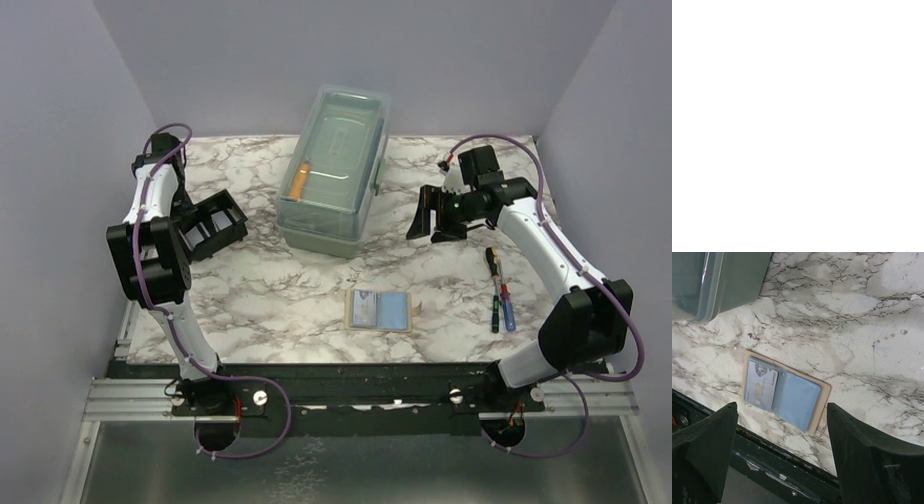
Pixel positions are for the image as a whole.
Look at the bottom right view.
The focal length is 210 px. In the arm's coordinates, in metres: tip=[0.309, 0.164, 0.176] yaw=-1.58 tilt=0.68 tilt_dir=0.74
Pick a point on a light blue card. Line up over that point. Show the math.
Light blue card: pixel (798, 401)
Spot straight below the gripper: (843, 353)
Offset right in the picture ≈ -0.064 m
Offset up in the picture ≈ -0.087 m
Picture right, in the arm's axes = (cos(yaw), sin(yaw)) = (cos(-1.58), sin(-1.58)) = (-0.009, -1.000)
Picture up, in the arm's axes = (-sin(yaw), cos(yaw)) = (1.000, -0.009)
Move = offset right * picture right + offset up * picture up = -0.064 * (-0.009, -1.000) + (-0.087) * (1.000, -0.009) = (-0.086, 0.065) m
Goal = tip + move = (0.309, 0.164) + (-0.086, 0.065) = (0.223, 0.229) m
Distance to move = sqrt((-0.086)^2 + 0.065^2) = 0.108 m
Lined up before the move (within 0.02 m)? 0.108 >= 0.02, so no
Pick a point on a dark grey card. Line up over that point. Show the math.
Dark grey card: pixel (760, 384)
Spot straight below the gripper: (843, 353)
Offset right in the picture ≈ -0.133 m
Offset up in the picture ≈ -0.066 m
Picture right, in the arm's axes = (cos(yaw), sin(yaw)) = (cos(-1.58), sin(-1.58)) = (-0.009, -1.000)
Picture up, in the arm's axes = (-sin(yaw), cos(yaw)) = (1.000, -0.009)
Move = offset right * picture right + offset up * picture up = -0.133 * (-0.009, -1.000) + (-0.066) * (1.000, -0.009) = (-0.065, 0.134) m
Goal = tip + move = (0.309, 0.164) + (-0.065, 0.134) = (0.244, 0.298) m
Distance to move = sqrt((-0.065)^2 + 0.134^2) = 0.149 m
Lined up before the move (within 0.02 m)? 0.149 >= 0.02, so no
